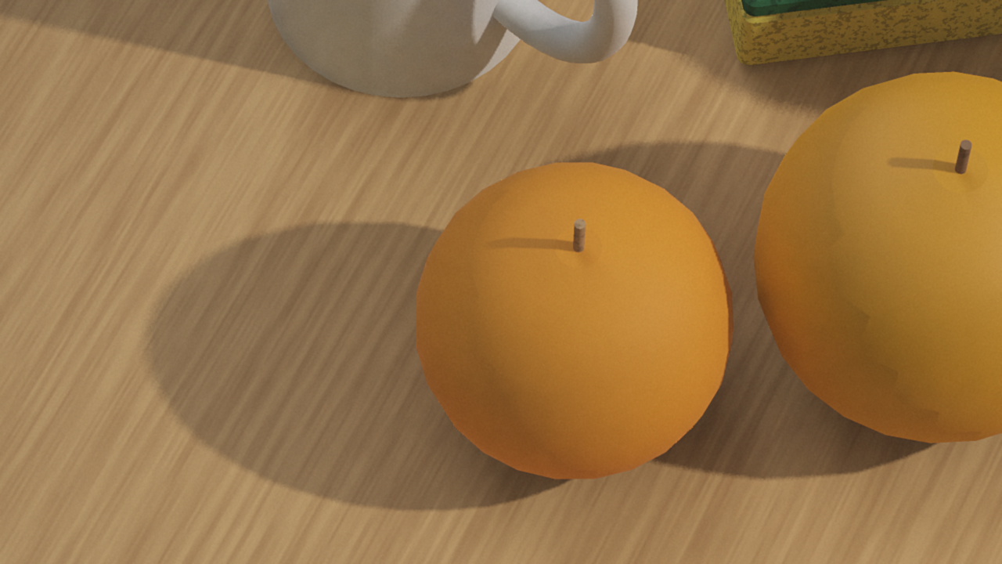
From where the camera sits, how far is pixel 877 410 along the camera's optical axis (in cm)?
84.6

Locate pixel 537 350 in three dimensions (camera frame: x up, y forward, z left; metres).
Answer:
(-0.015, 0.828, -0.008)

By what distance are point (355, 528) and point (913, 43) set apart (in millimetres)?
187

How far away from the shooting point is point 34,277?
0.90m

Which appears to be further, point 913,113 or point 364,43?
point 364,43

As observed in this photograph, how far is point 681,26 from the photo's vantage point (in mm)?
940

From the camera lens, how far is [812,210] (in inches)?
33.01

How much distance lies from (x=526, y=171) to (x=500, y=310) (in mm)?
39

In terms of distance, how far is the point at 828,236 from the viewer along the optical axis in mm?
834

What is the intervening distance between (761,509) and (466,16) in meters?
0.14

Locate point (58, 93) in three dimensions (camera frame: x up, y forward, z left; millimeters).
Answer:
(46, 928, 107)

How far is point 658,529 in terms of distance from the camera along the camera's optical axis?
873mm

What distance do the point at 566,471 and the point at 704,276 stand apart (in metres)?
0.05

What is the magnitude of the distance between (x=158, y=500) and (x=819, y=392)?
6.01 inches

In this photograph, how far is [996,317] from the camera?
32.50 inches

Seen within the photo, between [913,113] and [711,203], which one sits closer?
[913,113]

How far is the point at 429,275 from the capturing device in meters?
0.85

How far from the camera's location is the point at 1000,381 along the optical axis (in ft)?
2.73

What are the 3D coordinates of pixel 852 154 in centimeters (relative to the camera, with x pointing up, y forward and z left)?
(2.8, 83.8, -7.7)
